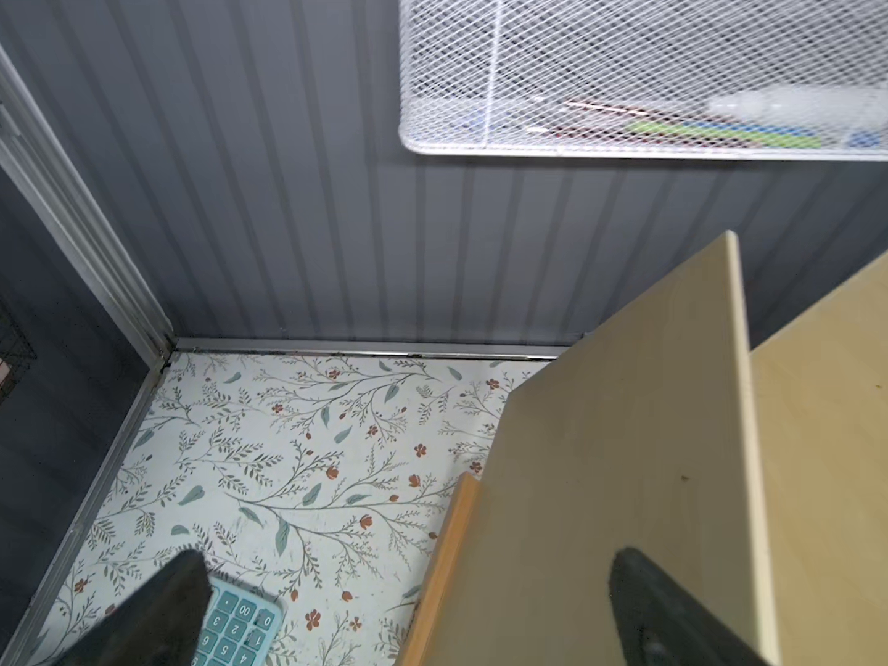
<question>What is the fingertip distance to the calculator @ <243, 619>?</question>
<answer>roughly 42.8 cm</answer>
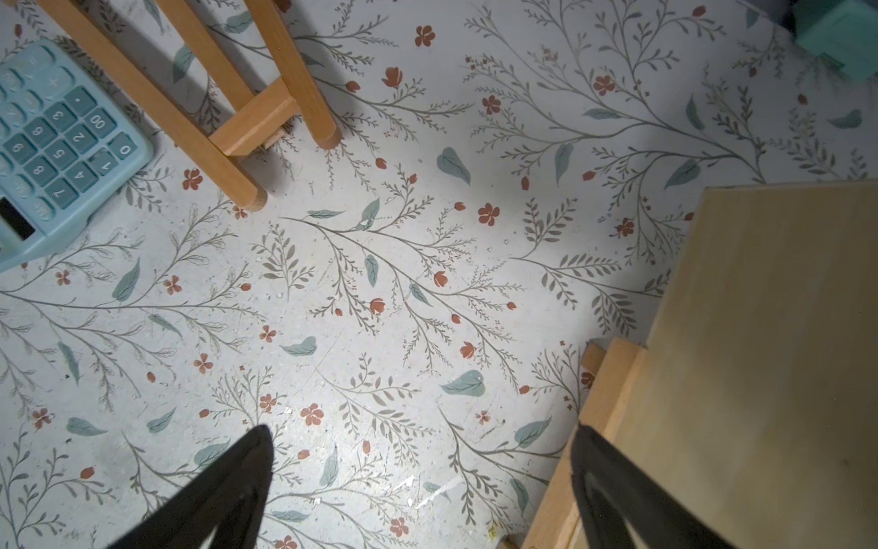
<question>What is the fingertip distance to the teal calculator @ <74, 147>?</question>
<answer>roughly 32.1 cm</answer>
